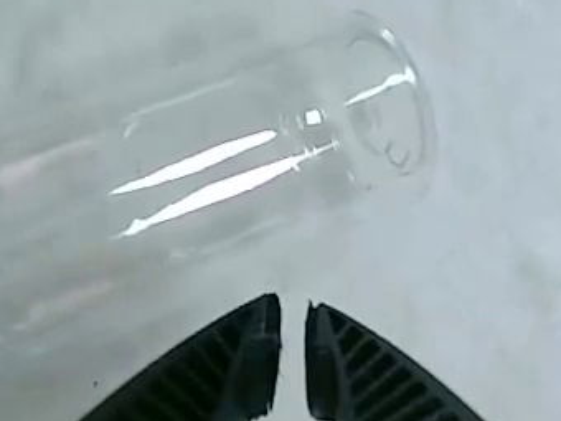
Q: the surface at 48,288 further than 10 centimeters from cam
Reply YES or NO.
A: YES
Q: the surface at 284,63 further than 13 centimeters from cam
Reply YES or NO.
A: YES
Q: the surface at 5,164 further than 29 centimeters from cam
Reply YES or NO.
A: NO
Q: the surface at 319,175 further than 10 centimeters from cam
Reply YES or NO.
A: YES
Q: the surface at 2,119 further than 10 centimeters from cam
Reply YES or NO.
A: YES
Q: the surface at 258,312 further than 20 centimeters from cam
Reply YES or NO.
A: NO
